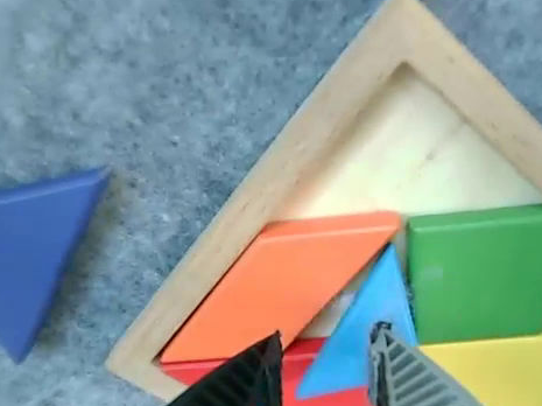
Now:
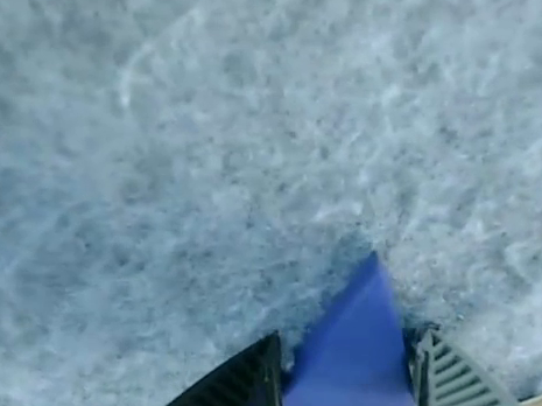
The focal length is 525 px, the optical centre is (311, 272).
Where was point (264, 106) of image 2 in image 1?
out of view
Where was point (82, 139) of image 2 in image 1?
out of view
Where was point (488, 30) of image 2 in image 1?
out of view
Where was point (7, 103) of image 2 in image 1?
out of view
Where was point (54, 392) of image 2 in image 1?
out of view
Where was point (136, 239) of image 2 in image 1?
out of view
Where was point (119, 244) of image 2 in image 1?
out of view
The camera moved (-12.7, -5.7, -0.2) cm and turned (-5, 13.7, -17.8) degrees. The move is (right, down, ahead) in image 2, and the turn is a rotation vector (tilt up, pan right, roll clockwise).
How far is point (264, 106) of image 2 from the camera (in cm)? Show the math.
In image 1: out of view, so can't triangulate
Depth by eye ≈ 8.9 cm
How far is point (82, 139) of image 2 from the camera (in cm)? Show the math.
In image 1: out of view, so can't triangulate
Depth by eye ≈ 9.1 cm
